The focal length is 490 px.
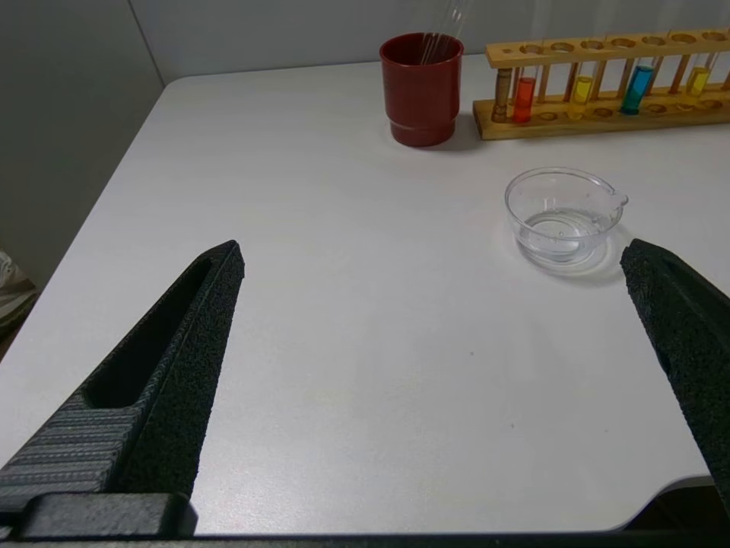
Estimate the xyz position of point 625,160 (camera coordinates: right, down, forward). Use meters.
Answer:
(0.252, -0.109, 0.455)

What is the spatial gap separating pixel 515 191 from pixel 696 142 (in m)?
0.205

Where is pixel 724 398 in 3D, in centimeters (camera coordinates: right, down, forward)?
(6.2, 2.1, 8.0)

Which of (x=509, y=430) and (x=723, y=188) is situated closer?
(x=509, y=430)

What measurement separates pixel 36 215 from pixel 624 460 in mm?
985

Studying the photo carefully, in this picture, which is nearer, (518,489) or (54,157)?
(518,489)

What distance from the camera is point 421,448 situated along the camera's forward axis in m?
0.288

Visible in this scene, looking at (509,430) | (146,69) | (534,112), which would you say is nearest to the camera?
(509,430)

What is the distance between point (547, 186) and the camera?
438 mm

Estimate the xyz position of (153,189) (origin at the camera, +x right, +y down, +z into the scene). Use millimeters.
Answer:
(-209, -84, 501)

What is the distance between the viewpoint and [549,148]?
0.479m

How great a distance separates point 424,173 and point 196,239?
0.714 feet

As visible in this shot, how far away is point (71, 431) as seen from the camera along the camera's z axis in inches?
2.86

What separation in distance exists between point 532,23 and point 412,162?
0.311 metres

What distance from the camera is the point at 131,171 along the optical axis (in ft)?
1.740

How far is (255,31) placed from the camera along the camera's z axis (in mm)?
650

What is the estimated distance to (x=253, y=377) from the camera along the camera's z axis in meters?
0.336

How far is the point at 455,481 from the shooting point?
27.2 centimetres

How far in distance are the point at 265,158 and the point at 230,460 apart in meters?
0.317

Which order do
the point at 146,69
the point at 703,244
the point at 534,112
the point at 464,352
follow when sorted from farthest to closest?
the point at 146,69
the point at 534,112
the point at 703,244
the point at 464,352

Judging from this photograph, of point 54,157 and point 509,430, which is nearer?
point 509,430

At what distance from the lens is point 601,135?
488mm

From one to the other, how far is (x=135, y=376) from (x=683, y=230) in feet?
1.403
